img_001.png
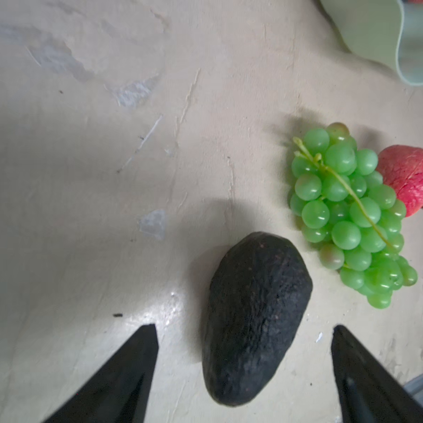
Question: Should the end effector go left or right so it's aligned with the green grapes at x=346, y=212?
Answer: Right, as far as I can tell.

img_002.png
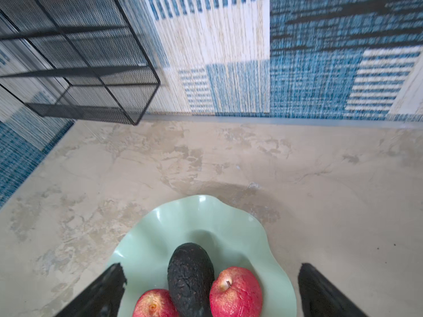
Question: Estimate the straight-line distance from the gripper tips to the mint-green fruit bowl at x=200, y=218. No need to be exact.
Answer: Looks like 183 millimeters.

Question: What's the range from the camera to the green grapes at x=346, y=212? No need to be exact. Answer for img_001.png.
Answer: The green grapes at x=346, y=212 sit about 163 millimeters away.

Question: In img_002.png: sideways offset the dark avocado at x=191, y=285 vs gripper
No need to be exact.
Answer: I'd say 21 millimeters left.

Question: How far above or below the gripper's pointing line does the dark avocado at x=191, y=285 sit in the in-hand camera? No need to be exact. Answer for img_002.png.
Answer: Offset is 123 millimeters down.

